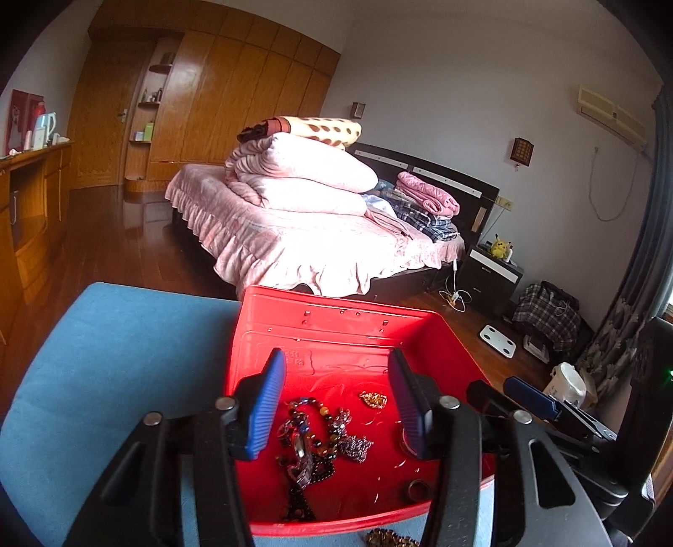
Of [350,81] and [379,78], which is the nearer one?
[379,78]

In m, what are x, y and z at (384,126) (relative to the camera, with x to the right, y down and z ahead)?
(0.578, -1.937, 2.659)

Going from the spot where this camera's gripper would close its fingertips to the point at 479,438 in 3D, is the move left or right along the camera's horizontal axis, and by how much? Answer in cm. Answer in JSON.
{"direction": "right", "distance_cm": 4.2}

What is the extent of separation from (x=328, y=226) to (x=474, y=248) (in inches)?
57.76

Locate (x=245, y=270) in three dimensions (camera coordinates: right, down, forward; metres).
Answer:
(-0.323, -0.057, 0.875)

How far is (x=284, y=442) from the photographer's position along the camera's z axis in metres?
0.183

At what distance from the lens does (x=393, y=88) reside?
2.452 m

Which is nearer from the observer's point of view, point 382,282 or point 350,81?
point 382,282

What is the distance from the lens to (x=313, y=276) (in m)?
0.961

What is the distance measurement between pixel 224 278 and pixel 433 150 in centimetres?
246.0

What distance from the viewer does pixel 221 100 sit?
232.3 centimetres

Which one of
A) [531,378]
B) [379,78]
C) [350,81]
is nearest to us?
[531,378]

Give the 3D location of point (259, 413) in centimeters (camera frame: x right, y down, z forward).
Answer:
(-2.6, 4.3, 7.7)

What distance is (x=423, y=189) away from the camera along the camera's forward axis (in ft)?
5.288

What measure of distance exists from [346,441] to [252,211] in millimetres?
911

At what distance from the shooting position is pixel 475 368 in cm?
25.0

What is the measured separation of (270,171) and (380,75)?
291.2 cm

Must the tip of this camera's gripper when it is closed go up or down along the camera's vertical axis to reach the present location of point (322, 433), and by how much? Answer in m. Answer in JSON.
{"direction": "down", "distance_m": 0.098}

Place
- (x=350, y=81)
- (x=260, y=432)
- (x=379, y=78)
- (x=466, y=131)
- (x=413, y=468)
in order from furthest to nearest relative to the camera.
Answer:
(x=350, y=81) → (x=379, y=78) → (x=466, y=131) → (x=413, y=468) → (x=260, y=432)

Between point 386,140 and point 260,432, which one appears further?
point 386,140

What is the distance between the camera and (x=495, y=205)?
6.627 ft

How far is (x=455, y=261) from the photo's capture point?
1.954 meters

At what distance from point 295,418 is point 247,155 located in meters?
1.153

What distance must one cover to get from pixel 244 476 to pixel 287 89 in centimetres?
393.0

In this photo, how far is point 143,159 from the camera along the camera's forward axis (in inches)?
86.68

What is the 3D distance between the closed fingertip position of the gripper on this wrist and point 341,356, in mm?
188

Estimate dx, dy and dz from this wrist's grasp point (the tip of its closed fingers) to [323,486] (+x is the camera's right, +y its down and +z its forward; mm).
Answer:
(-10, 126, 32)
